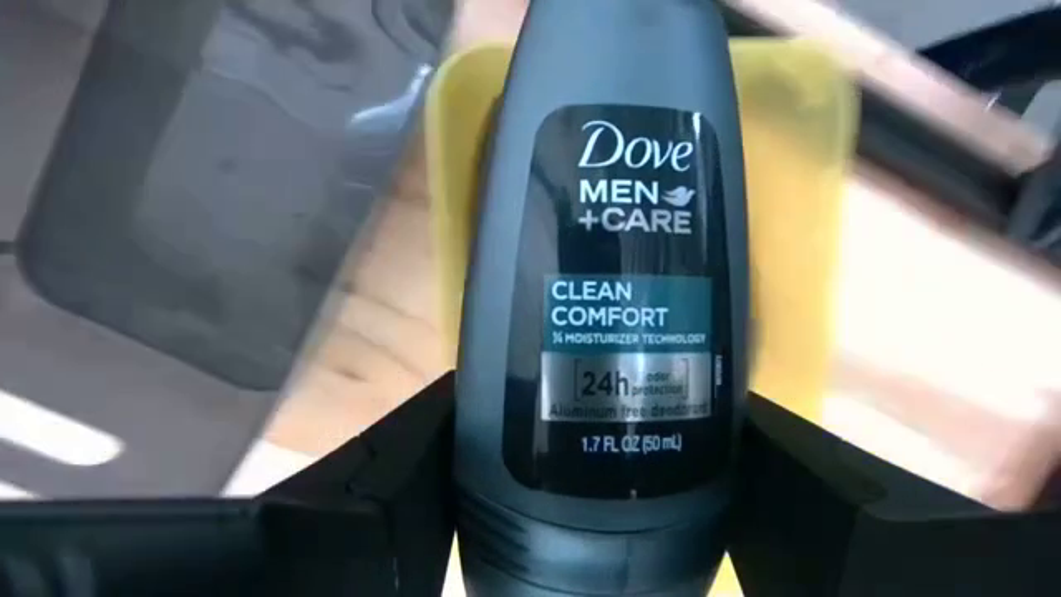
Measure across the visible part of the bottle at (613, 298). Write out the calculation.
Physical size ~ 4.0 cm
Opposite edges: (465, 295), (748, 301)
Size in the image = sqrt((748 - 465)**2 + (301 - 295)**2) = 283 px
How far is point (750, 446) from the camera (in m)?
0.080
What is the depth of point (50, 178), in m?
0.213
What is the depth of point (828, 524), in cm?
6.3
